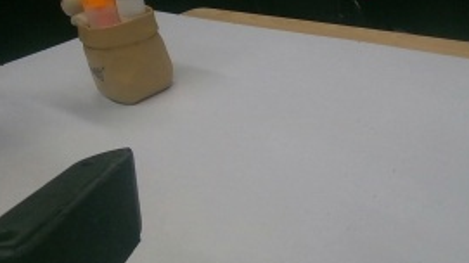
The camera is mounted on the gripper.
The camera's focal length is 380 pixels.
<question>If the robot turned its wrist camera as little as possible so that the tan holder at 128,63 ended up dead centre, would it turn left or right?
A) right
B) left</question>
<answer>B)</answer>
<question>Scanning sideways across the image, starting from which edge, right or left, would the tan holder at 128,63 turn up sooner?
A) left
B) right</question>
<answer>A)</answer>
